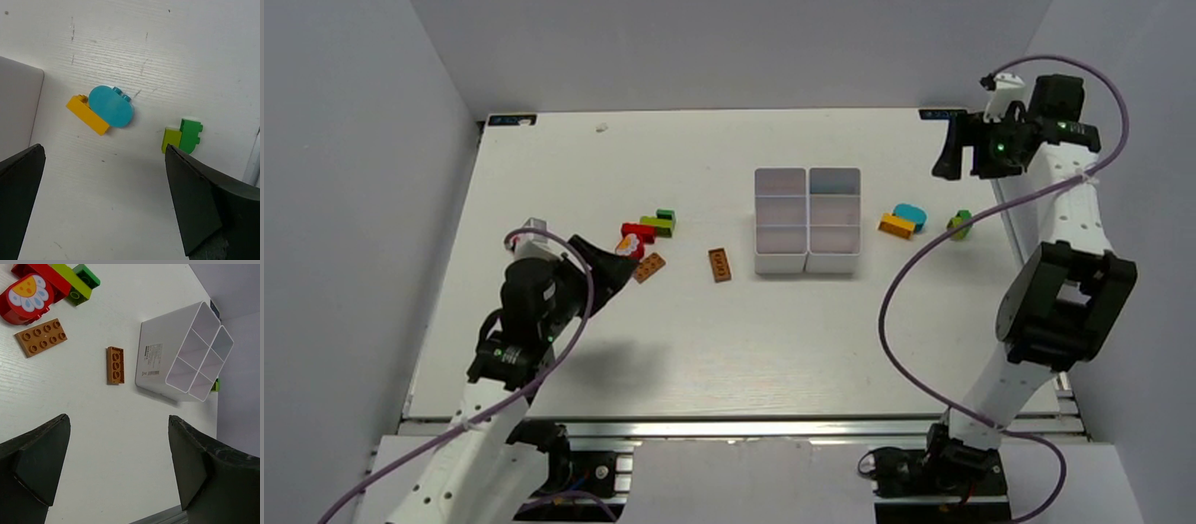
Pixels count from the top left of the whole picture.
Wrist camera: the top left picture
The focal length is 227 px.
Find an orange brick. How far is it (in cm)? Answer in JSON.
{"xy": [86, 115], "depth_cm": 30.1}
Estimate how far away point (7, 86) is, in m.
0.26
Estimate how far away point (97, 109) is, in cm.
29.7
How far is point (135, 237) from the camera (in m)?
0.34
